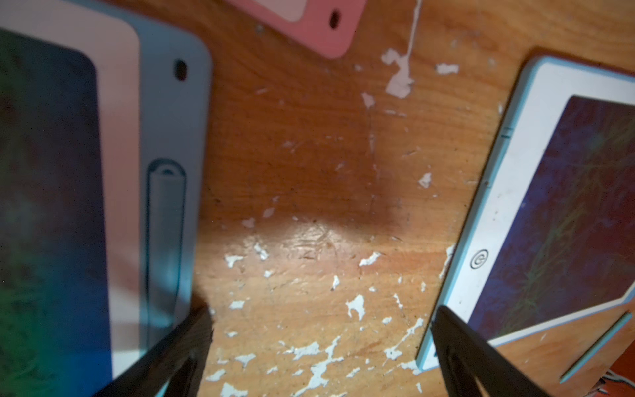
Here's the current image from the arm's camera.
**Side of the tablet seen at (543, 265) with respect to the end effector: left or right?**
For the tablet seen at (543, 265), it's right.

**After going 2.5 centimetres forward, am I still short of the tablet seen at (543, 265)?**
Yes

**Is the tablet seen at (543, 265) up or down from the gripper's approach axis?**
Shift down.

